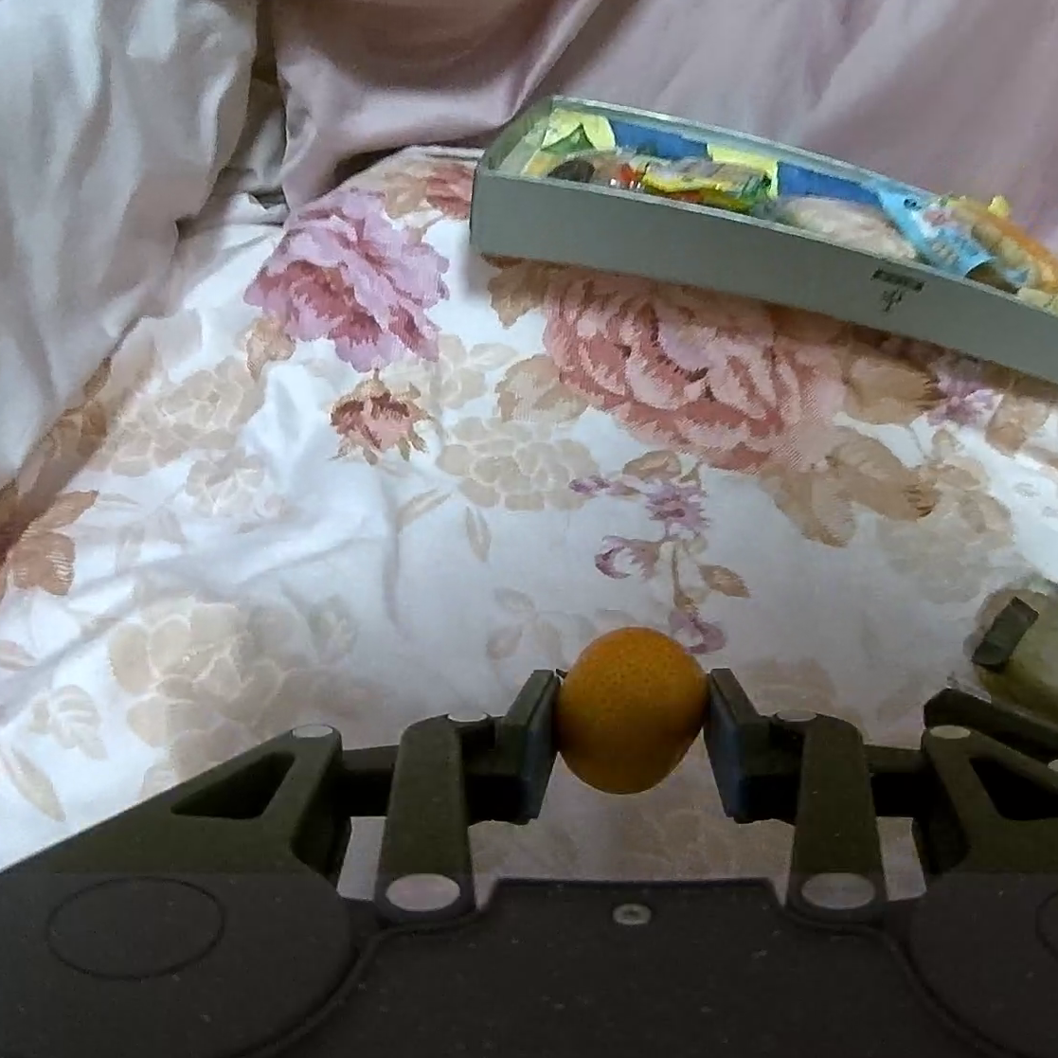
(1) Find the small orange fruit. Give the pixel, then the depth in cm.
Solution: (629,709), 13 centimeters
(2) Locate a grey box and estimate the distance from the camera (cm).
Solution: (795,264), 27 centimeters
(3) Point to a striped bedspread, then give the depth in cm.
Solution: not found
(4) Find a flowered bedspread. Give the pixel, then the depth in cm.
Solution: (397,473), 26 centimeters
